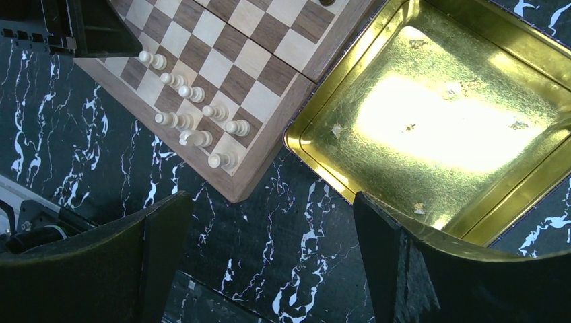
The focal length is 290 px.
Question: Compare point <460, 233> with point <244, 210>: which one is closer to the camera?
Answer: Point <460, 233> is closest.

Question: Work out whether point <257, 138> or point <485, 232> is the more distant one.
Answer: That would be point <257, 138>.

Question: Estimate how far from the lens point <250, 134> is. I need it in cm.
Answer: About 28.7 centimetres from the camera.

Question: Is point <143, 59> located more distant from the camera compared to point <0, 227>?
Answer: No

